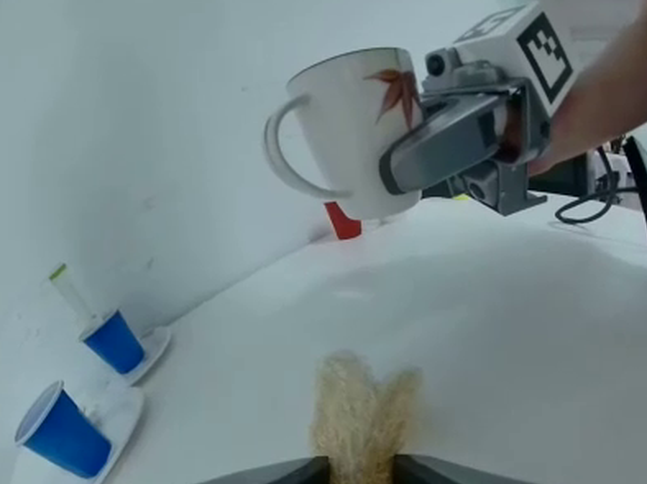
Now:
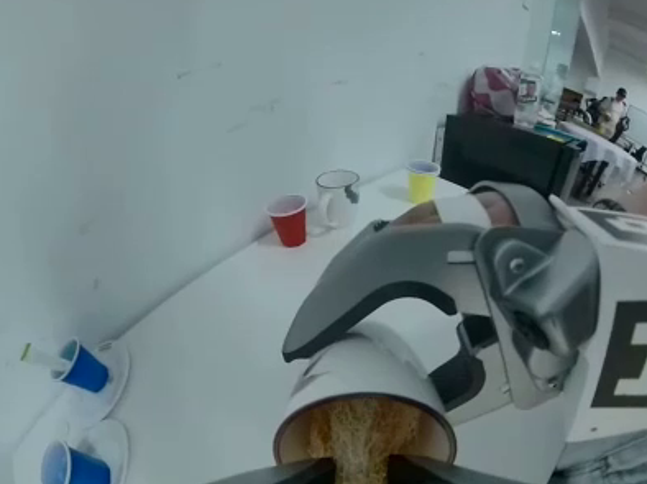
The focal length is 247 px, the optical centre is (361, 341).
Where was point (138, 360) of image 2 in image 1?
[181, 340]
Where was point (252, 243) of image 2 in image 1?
[310, 243]
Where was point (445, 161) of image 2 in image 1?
hidden
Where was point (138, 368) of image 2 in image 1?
[179, 346]
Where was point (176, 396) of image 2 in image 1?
[219, 359]
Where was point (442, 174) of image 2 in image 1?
hidden
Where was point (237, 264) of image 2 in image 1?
[295, 259]
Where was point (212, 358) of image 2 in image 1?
[269, 320]
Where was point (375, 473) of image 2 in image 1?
on the gripper
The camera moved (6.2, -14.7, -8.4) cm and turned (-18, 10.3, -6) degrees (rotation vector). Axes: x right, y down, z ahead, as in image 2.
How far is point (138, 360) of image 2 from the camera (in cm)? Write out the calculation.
Match in image 1: (181, 340)
Lens distortion: too large to triangulate
Depth by eye: about 32.0 cm
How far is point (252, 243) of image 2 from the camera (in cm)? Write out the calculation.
Match in image 1: (310, 243)
Lens distortion: too large to triangulate
Depth by eye: about 45.5 cm
